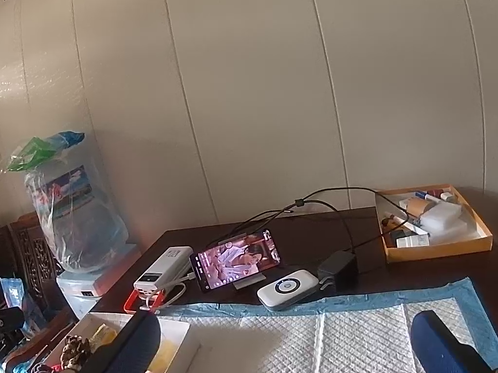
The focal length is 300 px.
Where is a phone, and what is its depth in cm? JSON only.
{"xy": [249, 255], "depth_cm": 54.8}
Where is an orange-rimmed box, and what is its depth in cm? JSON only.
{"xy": [481, 241], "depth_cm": 45.5}
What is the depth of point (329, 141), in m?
0.734
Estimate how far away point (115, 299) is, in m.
0.572
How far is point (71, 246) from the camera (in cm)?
74.7
